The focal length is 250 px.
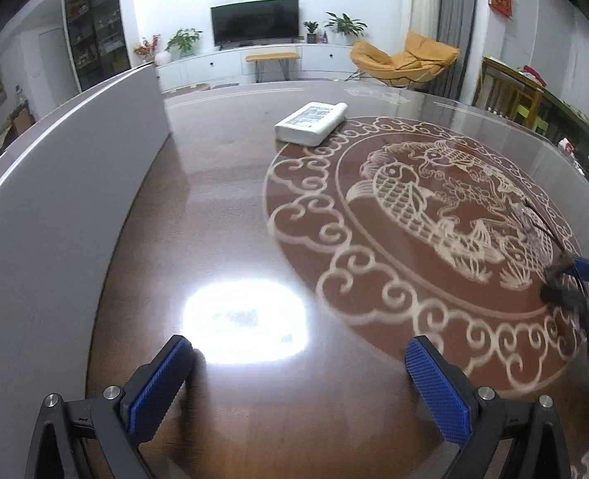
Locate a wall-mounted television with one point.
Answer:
[254, 20]

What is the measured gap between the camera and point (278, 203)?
17.9 cm

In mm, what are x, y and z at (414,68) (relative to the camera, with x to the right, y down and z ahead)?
(873, -1300, 1418)

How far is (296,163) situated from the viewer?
0.701ft

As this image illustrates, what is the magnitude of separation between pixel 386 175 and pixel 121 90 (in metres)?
0.23

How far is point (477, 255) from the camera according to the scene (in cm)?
14.7

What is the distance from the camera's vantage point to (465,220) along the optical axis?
0.557 ft

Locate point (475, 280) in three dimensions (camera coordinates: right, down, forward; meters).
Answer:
(0.119, 0.024, 0.134)

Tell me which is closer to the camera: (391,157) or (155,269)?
(155,269)

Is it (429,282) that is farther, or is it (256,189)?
(256,189)

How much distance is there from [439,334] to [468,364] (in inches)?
0.98

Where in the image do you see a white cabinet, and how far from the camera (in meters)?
(230,68), 2.206 meters

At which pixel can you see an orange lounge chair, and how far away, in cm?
(403, 60), 152.2 cm

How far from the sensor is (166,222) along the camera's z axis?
171mm

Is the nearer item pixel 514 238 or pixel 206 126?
pixel 514 238

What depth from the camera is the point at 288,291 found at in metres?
0.13

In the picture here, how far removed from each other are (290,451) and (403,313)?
8.9cm

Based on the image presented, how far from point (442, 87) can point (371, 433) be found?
290.9 cm

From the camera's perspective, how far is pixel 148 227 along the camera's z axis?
0.17 meters

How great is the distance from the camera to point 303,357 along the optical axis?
0.357 ft
